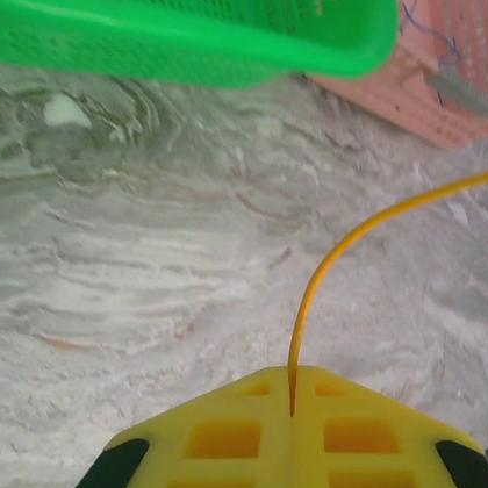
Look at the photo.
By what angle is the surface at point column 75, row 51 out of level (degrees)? 73
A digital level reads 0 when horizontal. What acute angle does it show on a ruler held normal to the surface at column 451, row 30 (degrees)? 4
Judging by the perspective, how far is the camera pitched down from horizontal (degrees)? 54
